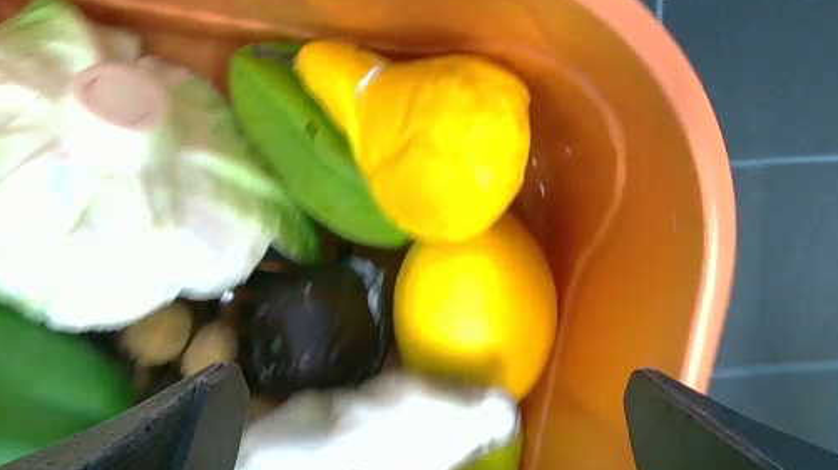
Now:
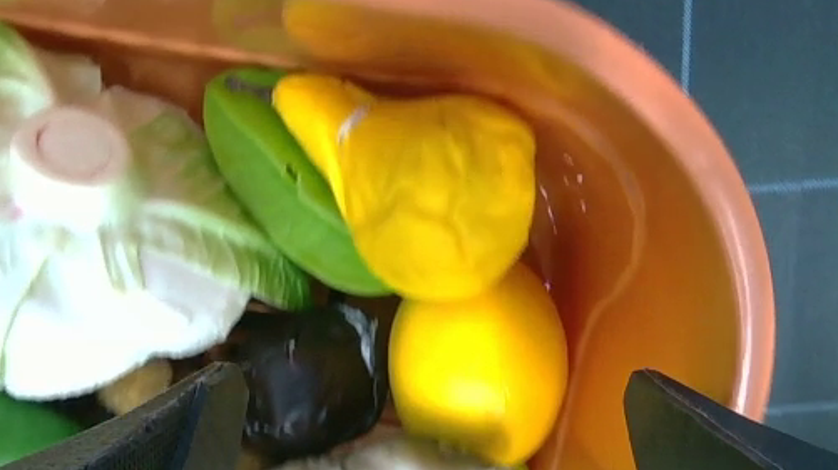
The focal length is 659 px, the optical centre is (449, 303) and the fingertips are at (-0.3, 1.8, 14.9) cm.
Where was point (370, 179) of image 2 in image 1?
[386, 123]
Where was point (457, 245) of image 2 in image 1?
[461, 181]
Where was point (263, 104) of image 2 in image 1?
[286, 68]
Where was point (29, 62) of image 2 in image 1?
[77, 26]
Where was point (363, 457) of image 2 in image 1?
[373, 388]
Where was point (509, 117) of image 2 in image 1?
[506, 73]
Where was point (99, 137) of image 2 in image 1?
[142, 90]
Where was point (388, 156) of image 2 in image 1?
[402, 102]
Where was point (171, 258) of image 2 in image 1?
[202, 201]
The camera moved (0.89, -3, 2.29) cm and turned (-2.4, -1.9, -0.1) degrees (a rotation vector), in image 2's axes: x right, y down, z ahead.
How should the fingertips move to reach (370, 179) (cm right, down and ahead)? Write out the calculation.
Match in image 1: (386, 123)
Lens distortion: small
Corrected for the turn = (386, 123) rotated by (2.4, 1.9, 0.1) degrees = (408, 93)
Shift in y = 93 - 179 = -86 px
Pixels from centre = 93 - 303 = -210 px
Depth = (focal length * move down - pixels from centre * move ahead) / shift = (659 * (-3) - (-210) * 2.29) / (-86) = (-1977 - (-480.9)) / (-86) = -1496.1 / (-86) = 17.4 cm
Right of the camera = (x - centre x) * depth / focal length = (370 - 449) * 17.4 / 659 = -2.1 cm
Down from the camera = (y - centre y) * depth / focal length = (179 - 303) * 17.4 / 659 = -3.3 cm
From the fingertips = (right, down, depth) - fingertips = (-2.1, -3.3, 17.4) - (-0.3, 1.8, 14.9) = (-1.8, -5.1, 2.5) cm
Is that point where the fingertips would close? no
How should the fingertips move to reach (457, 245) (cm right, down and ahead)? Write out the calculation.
Match in image 1: (461, 181)
Lens distortion: small
Corrected for the turn = (461, 181) rotated by (2.4, 1.9, 0.1) degrees = (483, 152)
Shift in y = 152 - 245 = -93 px
Pixels from centre = 152 - 303 = -151 px
Depth = (focal length * move down - pixels from centre * move ahead) / shift = (659 * (-3) - (-151) * 2.29) / (-93) = (-1977 - (-345.79)) / (-93) = -1631.21 / (-93) = 17.5 cm
Right of the camera = (x - centre x) * depth / focal length = (457 - 449) * 17.5 / 659 = 0.2 cm
Down from the camera = (y - centre y) * depth / focal length = (245 - 303) * 17.5 / 659 = -1.5 cm
From the fingertips = (right, down, depth) - fingertips = (0.2, -1.5, 17.5) - (-0.3, 1.8, 14.9) = (0.5, -3.3, 2.6) cm
Is that point where the fingertips would close? no
